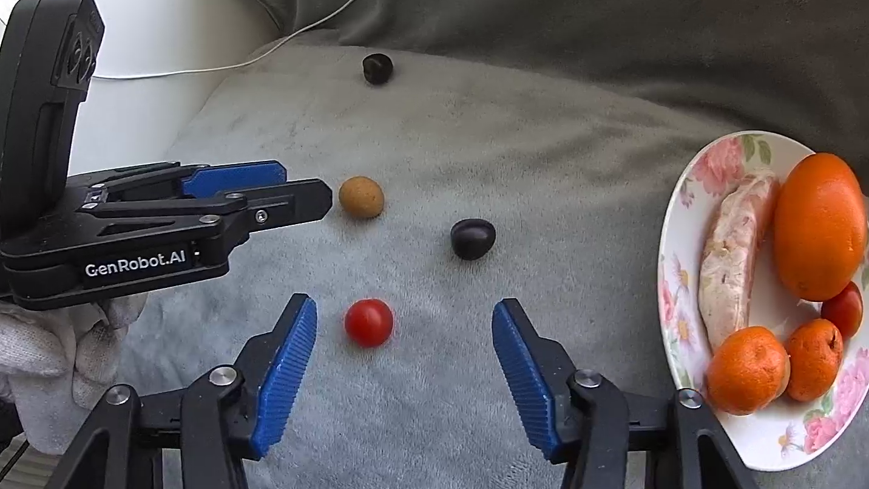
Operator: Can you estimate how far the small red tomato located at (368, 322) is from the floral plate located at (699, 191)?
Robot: 0.18 metres
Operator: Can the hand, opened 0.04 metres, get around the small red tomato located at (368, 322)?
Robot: yes
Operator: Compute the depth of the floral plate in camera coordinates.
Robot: 0.14 metres
